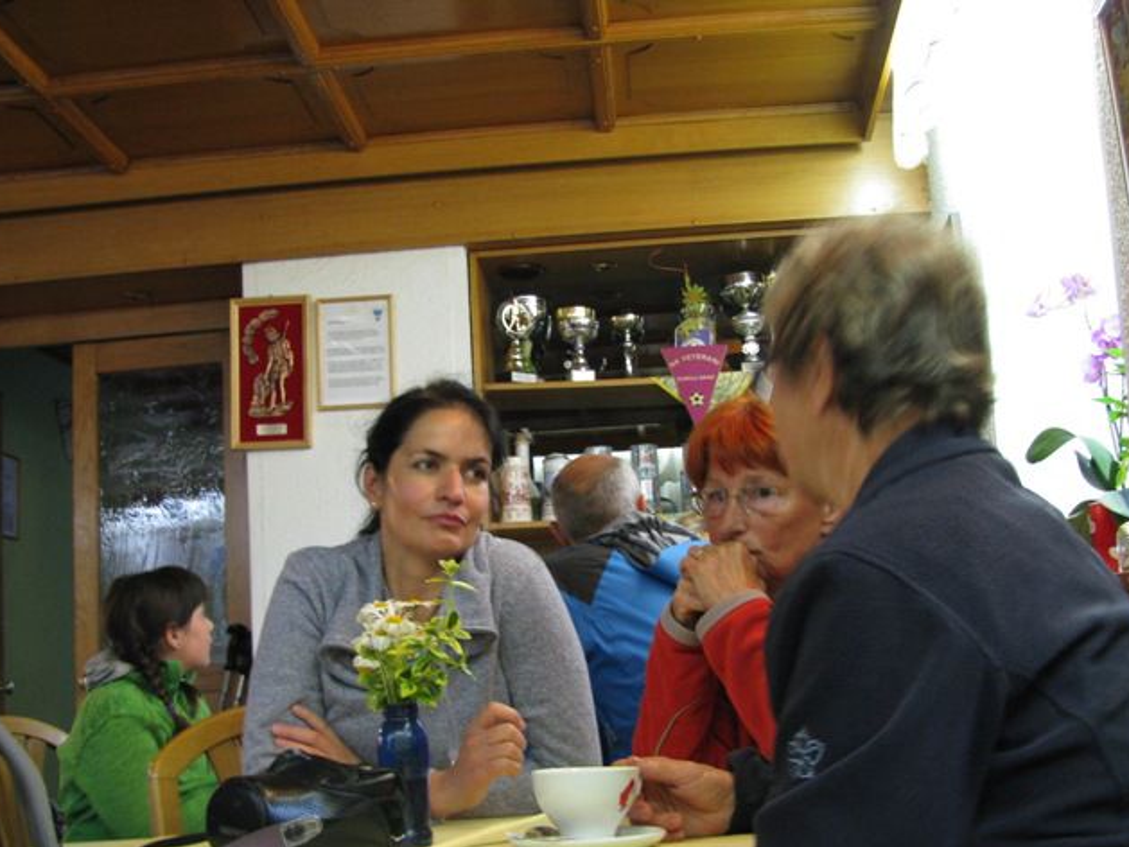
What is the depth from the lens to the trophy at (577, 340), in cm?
462.9
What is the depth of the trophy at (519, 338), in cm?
462.5
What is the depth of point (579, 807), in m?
1.222
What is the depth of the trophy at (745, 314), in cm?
455.5
